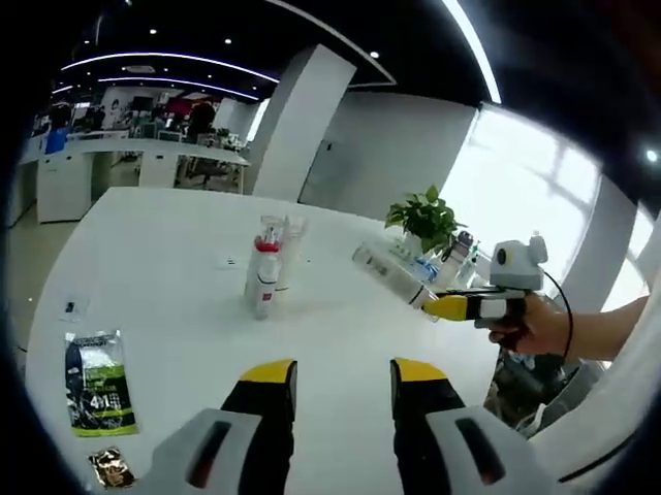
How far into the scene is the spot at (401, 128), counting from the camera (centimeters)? approx. 248.4 centimeters
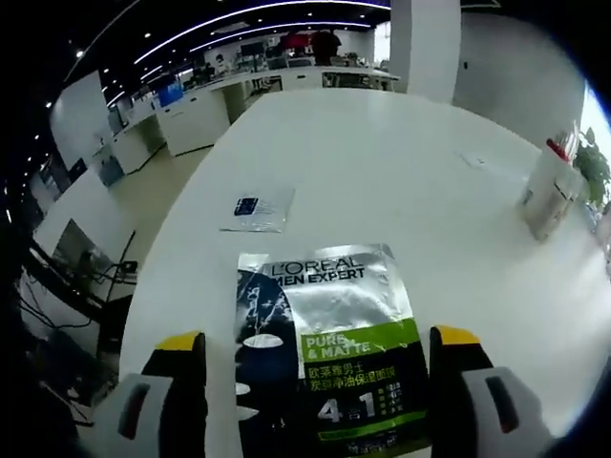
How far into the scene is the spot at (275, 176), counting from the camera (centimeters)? approx. 22.8 centimeters
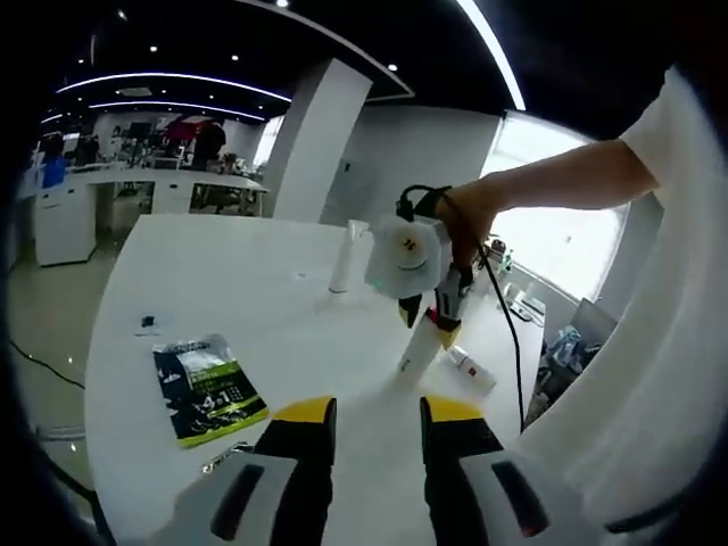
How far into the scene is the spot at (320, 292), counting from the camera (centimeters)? approx. 54.3 centimeters
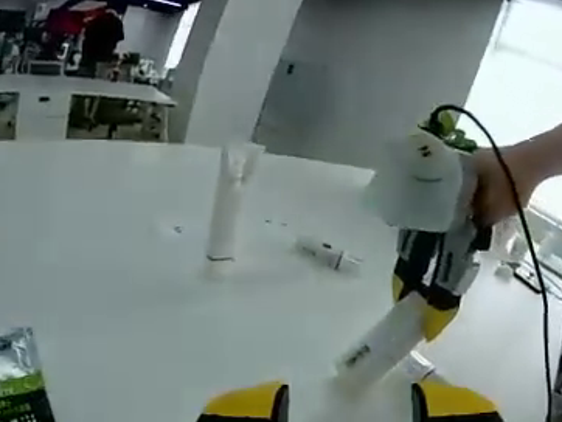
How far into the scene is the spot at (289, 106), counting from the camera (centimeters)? approx. 356.7 centimeters
